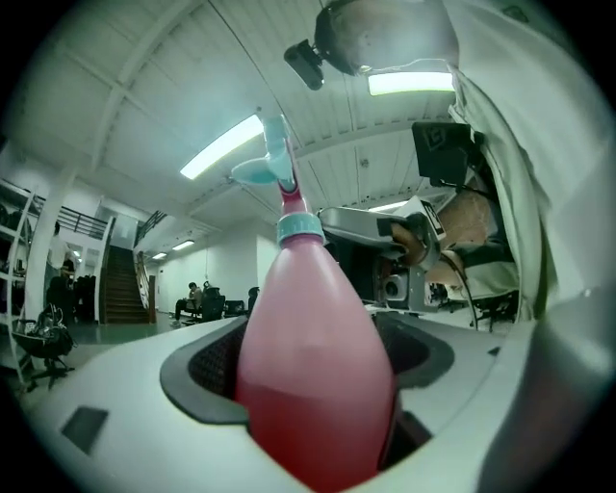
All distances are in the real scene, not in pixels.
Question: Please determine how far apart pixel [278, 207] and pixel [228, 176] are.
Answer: Best guess: 46.3 in.

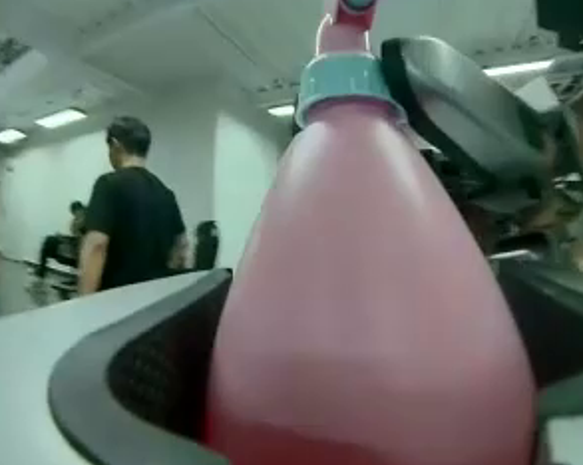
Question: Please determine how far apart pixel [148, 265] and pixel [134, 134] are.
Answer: Best guess: 21.6 in.

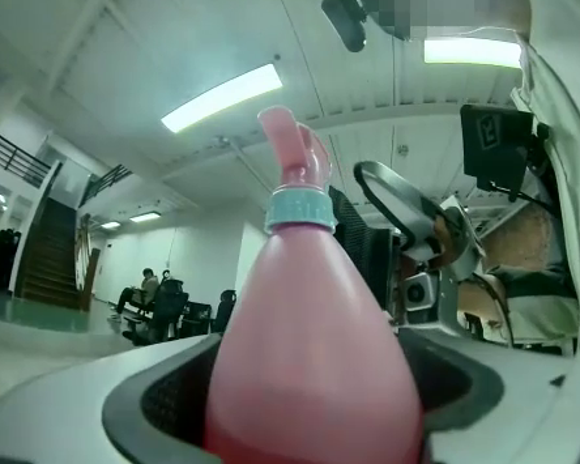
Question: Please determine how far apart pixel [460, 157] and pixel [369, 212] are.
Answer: Best guess: 73.2 in.

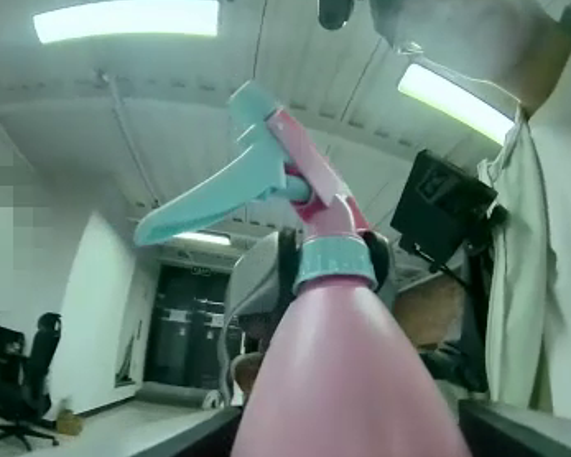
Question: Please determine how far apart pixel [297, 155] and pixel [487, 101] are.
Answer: Best guess: 55.6 in.

